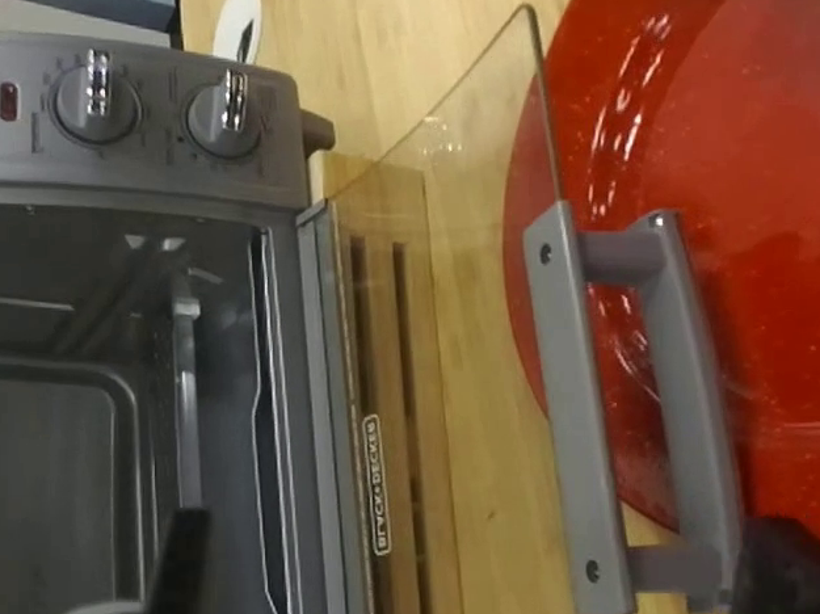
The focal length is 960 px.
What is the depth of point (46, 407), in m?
0.653
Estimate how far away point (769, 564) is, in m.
0.149
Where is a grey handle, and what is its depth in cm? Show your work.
Position in the image: (631, 257)
Opposite edges: (611, 232), (663, 590)
Apparent size = √((663 − 611)² + (590 − 232)²) = 362 px
Physical size ≈ 11.7 cm
Distance = focal length × physical size ÷ apparent size = 960 × 11.7 ÷ 362 = 31.0 cm
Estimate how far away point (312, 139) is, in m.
0.523
